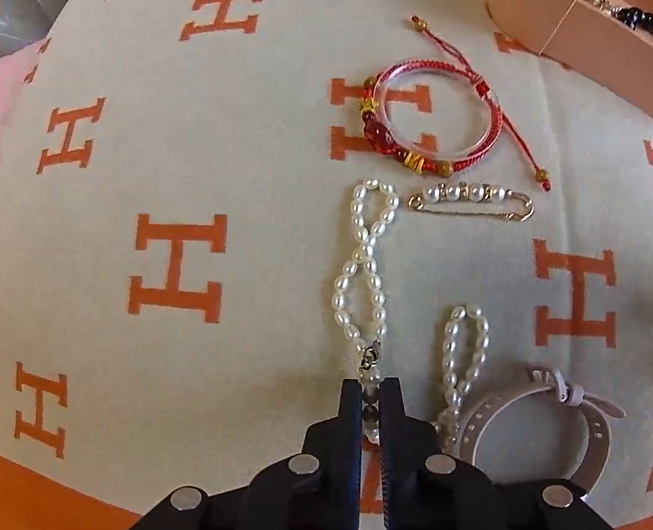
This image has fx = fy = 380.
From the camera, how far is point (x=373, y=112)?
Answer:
15.1 cm
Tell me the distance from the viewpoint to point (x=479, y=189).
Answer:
14.4 cm
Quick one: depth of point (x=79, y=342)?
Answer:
15.0 cm
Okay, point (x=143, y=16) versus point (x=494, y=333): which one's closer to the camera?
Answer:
point (x=494, y=333)
